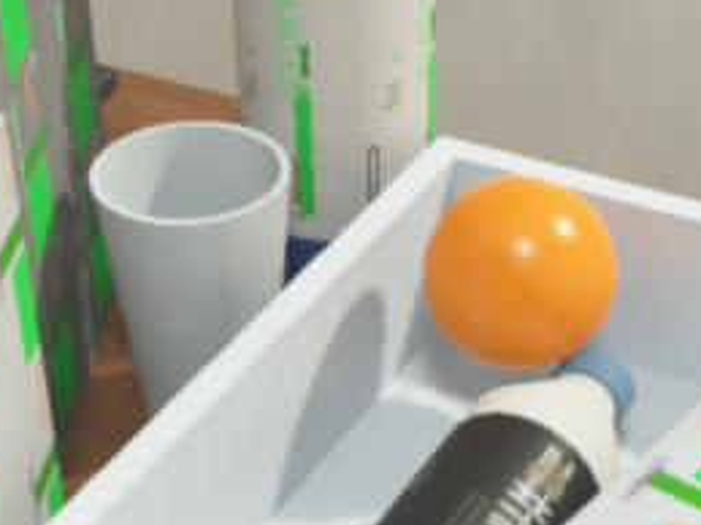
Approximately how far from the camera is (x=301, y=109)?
0.73m

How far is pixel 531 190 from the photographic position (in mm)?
668

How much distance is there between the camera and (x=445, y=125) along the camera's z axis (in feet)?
4.05

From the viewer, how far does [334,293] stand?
679 mm

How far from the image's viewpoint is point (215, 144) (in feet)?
2.35

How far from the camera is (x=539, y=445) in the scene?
0.62m

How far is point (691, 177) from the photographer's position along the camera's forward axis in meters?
1.17
